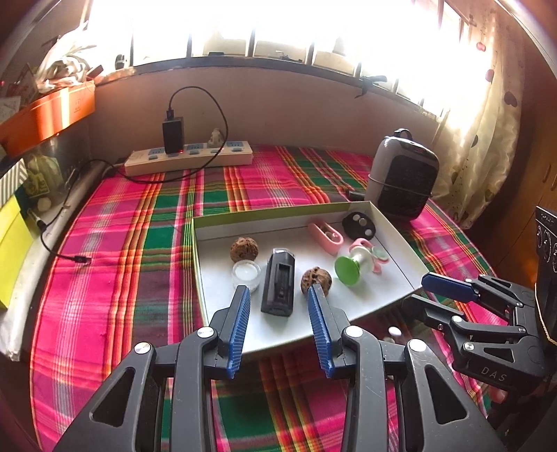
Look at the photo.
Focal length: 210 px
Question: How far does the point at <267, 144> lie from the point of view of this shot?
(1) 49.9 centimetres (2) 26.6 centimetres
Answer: 1

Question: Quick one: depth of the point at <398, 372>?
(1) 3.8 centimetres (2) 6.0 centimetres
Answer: 2

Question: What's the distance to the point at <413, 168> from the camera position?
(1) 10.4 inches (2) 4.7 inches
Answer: 1

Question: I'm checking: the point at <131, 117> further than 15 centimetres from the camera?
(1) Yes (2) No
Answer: 1

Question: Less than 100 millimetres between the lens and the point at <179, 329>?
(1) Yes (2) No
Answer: 2

